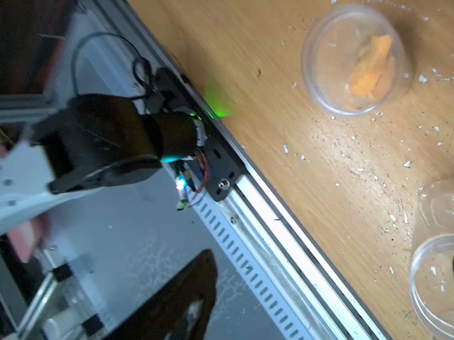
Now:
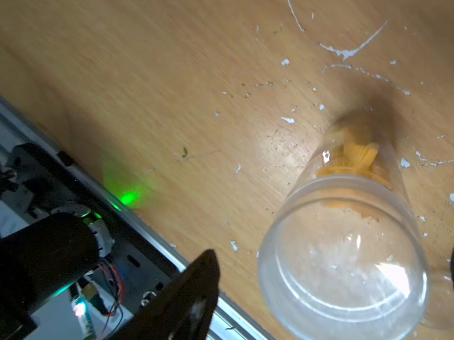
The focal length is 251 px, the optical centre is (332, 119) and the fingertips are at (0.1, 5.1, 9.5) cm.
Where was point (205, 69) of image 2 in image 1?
[278, 9]
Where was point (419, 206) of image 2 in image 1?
[434, 117]
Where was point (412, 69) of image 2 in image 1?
out of view
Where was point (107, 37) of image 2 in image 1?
out of view
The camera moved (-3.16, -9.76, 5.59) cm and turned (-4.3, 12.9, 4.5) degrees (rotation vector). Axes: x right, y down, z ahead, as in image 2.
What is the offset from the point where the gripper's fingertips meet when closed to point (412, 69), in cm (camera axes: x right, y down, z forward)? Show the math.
Match in image 1: out of view, so can't triangulate
Depth ≈ 19.5 cm
Right of the camera ≈ 6.2 cm
Down from the camera ≈ -3.6 cm
Offset = (right, down, depth) - fingertips = (6.2, -3.6, 19.5) - (0.1, 5.1, 9.5) = (6.1, -8.7, 10.0) cm
Would the fingertips close on that exact spot? no
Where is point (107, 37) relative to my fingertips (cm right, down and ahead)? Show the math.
Match in image 1: out of view, so can't triangulate
Depth ≈ 22.1 cm
Right of the camera ≈ -20.0 cm
Down from the camera ≈ -6.7 cm
Offset = (right, down, depth) - fingertips = (-20.0, -6.7, 22.1) - (0.1, 5.1, 9.5) = (-20.1, -11.8, 12.6) cm
Would the fingertips close on that exact spot? no
